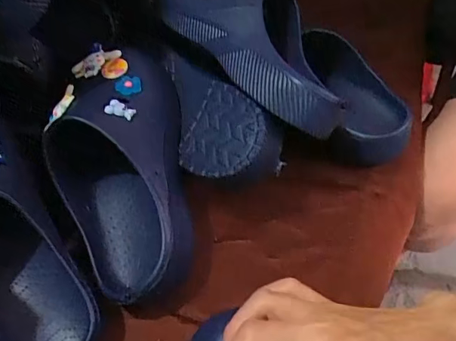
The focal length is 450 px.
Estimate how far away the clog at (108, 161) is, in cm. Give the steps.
Endpoints: (125, 48), (151, 296)
Physical span ≈ 23.2 cm
Span in pixels = √((151 − 125)² + (296 − 48)²) = 249 px
Depth = focal length × physical span ÷ span in pixels = 450 × 23.2 ÷ 249 = 41.9 cm
